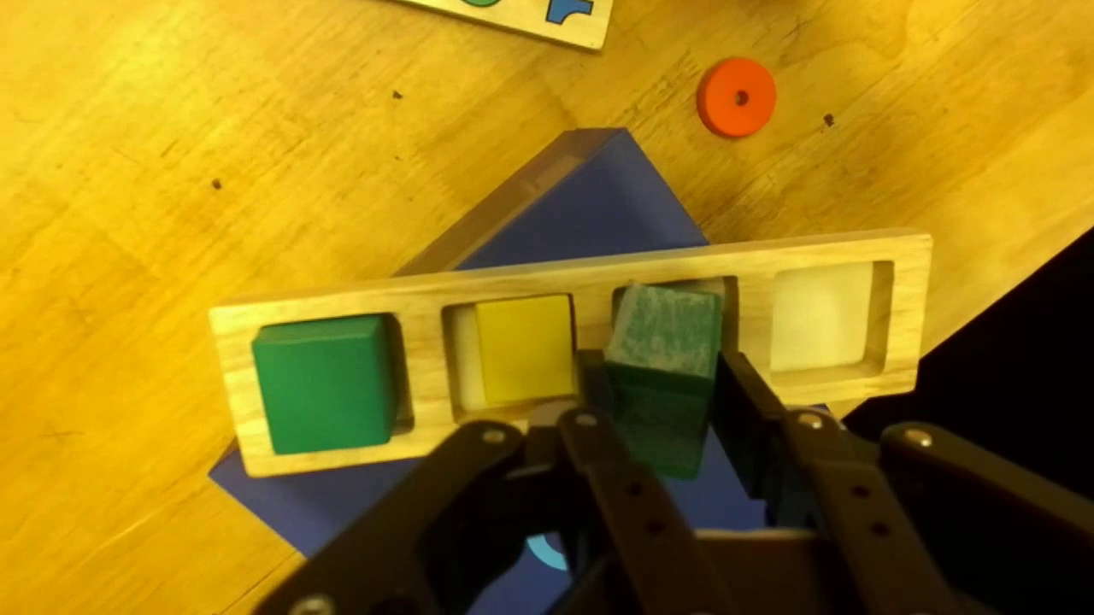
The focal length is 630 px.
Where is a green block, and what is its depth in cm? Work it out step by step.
Location: (320, 357)
Endpoints: (261, 392), (392, 377)
Apparent size = √((392 - 261)² + (392 - 377)²) = 132 px
Real size ≈ 3.4 cm
Depth = focal length · real size / apparent size = 630 · 3.4 / 132 = 16.2 cm
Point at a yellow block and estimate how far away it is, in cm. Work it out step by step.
Location: (526, 331)
Endpoints: (522, 299), (531, 399)
Apparent size = √((531 - 522)² + (399 - 299)²) = 100 px
Real size ≈ 3.0 cm
Depth = focal length · real size / apparent size = 630 · 3.0 / 100 = 18.9 cm
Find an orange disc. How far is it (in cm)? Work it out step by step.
Location: (738, 84)
Endpoints: (697, 97), (775, 97)
Apparent size = 775 - 697 = 78 px
Real size ≈ 3.8 cm
Depth = focal length · real size / apparent size = 630 · 3.8 / 78 = 30.7 cm
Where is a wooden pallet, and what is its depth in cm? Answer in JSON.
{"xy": [826, 293], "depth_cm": 18.9}
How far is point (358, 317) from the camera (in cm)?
16.9
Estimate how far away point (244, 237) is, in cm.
29.5
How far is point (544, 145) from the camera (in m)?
0.302
